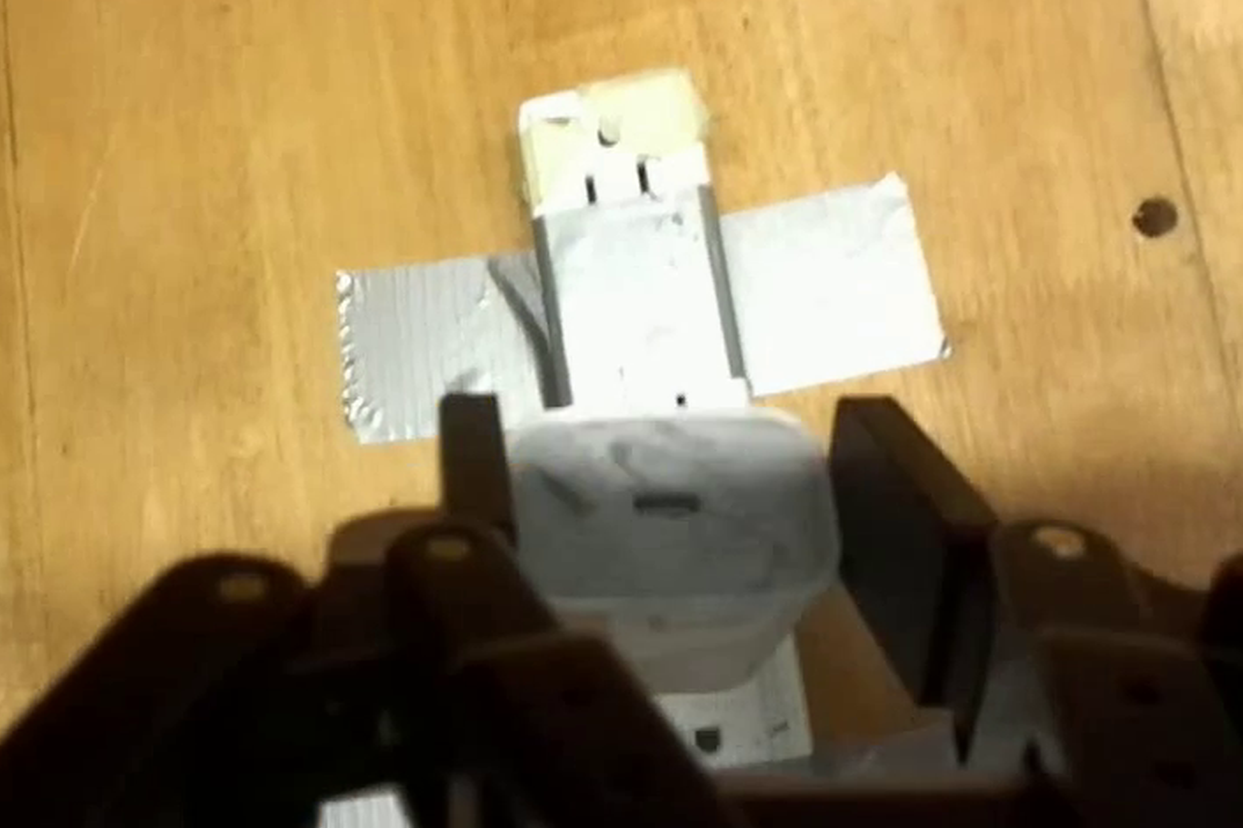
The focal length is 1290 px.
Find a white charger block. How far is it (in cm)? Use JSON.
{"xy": [678, 520], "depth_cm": 16.1}
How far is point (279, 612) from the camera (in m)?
0.112
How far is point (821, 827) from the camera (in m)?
0.094
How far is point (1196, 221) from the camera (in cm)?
30.6
